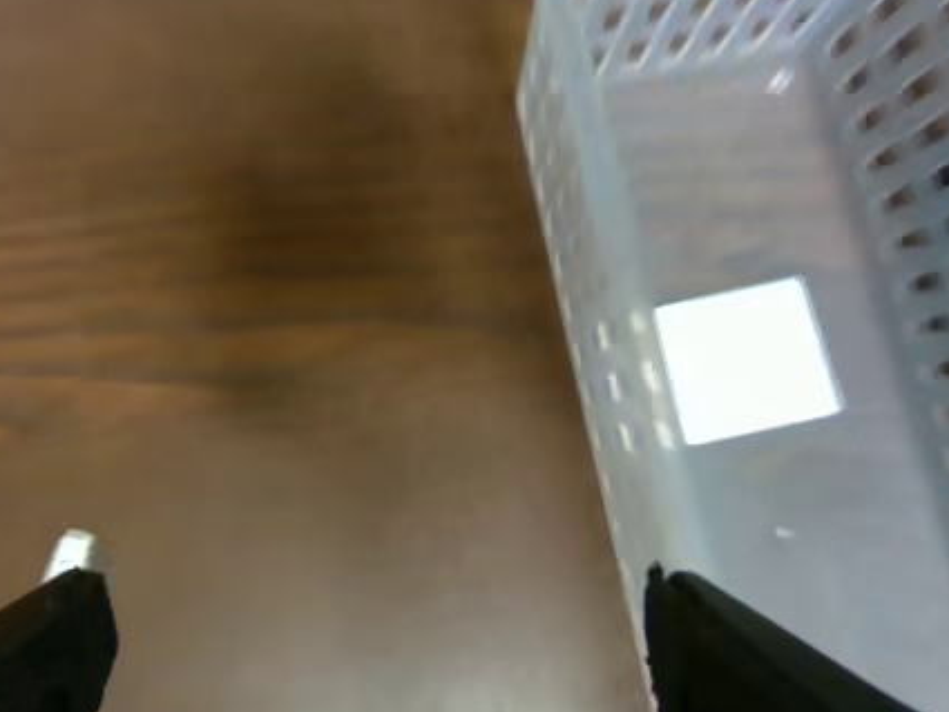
- What distance is the label from the robot's fingertips?
- About 18.8 cm
